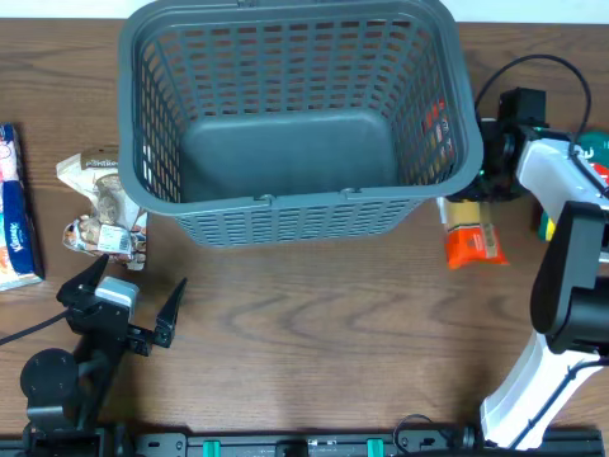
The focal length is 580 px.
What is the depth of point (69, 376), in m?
0.58
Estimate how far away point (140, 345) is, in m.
0.70
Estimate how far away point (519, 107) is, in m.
0.77
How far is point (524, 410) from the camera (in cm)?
62.4
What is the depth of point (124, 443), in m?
0.71
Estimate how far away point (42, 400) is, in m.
0.57
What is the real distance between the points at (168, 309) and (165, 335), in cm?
3.2
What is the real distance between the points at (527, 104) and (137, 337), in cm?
58.0
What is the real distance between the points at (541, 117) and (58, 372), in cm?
66.3
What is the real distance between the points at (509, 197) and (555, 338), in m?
0.39
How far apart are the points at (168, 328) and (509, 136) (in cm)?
47.8
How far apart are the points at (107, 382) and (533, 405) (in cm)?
47.0
